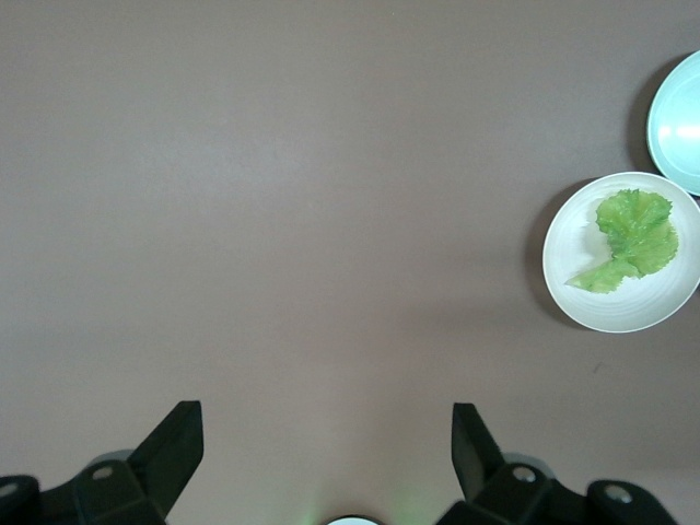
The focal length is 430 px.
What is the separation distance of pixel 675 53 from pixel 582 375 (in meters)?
0.466

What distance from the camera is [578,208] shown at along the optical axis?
23.29 inches

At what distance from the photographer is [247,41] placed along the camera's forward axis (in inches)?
22.98

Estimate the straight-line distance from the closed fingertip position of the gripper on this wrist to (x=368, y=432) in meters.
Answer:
0.546

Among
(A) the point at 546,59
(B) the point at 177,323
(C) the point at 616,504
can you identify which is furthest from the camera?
(B) the point at 177,323

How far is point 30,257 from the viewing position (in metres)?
0.647

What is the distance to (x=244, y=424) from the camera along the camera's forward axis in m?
0.677

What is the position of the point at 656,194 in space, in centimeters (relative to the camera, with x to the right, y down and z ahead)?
(41.7, -10.1, 57.8)

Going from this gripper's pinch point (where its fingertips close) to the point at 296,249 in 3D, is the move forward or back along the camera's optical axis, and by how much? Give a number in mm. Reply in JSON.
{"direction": "forward", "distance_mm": 463}

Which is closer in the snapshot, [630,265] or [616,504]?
[616,504]

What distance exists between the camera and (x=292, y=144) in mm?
603

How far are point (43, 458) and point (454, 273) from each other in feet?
2.423

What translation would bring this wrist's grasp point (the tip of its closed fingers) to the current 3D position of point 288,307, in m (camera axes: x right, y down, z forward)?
(-0.089, -0.001, 0.478)

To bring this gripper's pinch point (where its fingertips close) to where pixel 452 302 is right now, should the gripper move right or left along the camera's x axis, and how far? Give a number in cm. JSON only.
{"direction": "right", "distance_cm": 15.7}

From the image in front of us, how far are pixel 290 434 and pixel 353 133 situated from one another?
474 mm

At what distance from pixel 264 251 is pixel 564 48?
1.651ft

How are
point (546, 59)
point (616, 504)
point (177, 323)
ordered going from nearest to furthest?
point (616, 504) < point (546, 59) < point (177, 323)

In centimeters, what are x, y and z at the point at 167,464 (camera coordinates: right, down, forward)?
(-5.5, 5.8, 12.4)

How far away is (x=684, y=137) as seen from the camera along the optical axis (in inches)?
22.57

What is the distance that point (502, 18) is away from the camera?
1.858 ft

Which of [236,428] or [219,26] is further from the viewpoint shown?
[236,428]

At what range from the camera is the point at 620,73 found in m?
0.571

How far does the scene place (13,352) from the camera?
0.674 metres

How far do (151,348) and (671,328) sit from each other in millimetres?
790

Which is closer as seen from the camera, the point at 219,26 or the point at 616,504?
the point at 616,504

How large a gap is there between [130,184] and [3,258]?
0.239m

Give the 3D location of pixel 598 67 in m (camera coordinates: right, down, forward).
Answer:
(0.333, -0.272, 0.571)
